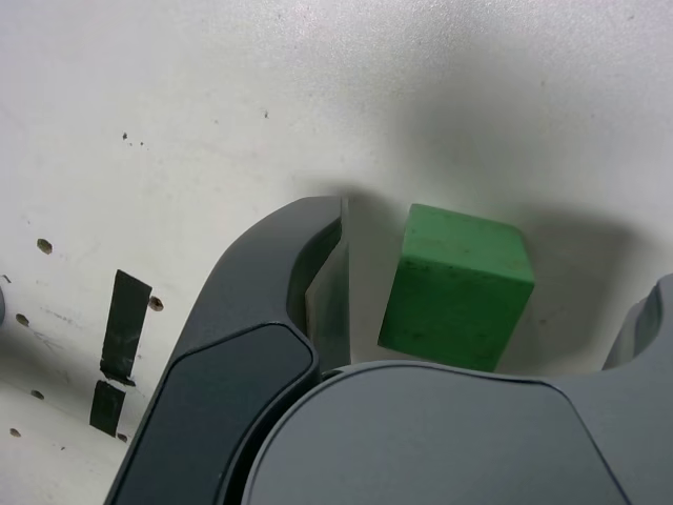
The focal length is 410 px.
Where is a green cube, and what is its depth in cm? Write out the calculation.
Pixel: (456, 286)
Opposite edges: (396, 275), (525, 306)
Size in the image = sqrt((525 - 396)^2 + (306 - 275)^2) = 133 px
Actual size ≈ 3.8 cm
Distance = focal length * actual size / size in the image = 410 * 3.8 / 133 = 11.7 cm
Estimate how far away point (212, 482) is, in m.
0.06
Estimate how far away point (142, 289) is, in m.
0.21
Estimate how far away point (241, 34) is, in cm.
14.1
